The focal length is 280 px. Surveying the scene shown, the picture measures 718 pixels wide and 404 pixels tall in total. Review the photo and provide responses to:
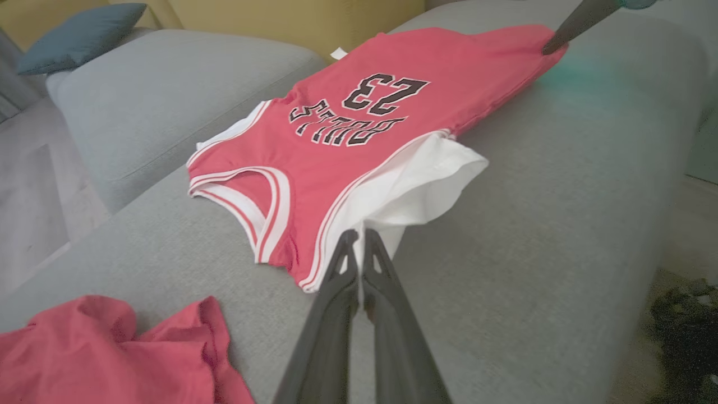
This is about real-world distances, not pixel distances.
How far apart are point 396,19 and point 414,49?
38.3cm

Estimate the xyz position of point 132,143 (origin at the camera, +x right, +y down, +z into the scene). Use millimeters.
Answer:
(-424, -133, 497)

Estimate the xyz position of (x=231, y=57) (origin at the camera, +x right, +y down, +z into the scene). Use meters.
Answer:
(-0.314, -0.388, 0.663)

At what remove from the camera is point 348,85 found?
0.369 meters

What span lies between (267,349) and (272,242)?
0.082 m

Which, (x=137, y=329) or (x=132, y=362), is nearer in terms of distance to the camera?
(x=132, y=362)

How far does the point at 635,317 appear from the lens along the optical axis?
18.5 centimetres

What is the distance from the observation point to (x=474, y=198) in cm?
23.8

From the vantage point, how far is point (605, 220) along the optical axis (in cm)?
22.0

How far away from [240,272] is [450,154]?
18.8 centimetres

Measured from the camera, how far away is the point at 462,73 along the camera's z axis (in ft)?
1.057

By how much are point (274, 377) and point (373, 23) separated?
2.378 feet

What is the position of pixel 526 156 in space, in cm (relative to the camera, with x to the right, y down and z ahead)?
(16.0, -5.5, 25.9)

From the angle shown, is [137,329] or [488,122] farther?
[488,122]

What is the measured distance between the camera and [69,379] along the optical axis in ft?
0.530

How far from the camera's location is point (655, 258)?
0.205 m

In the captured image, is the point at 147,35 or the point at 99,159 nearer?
the point at 99,159

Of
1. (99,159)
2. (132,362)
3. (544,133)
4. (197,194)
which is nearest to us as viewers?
(132,362)

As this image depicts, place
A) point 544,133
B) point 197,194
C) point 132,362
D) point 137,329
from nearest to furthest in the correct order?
point 132,362
point 137,329
point 544,133
point 197,194

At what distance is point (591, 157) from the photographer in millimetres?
253

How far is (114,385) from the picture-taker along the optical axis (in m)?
0.156

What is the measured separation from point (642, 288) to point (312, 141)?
315 millimetres

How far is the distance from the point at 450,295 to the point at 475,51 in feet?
1.037
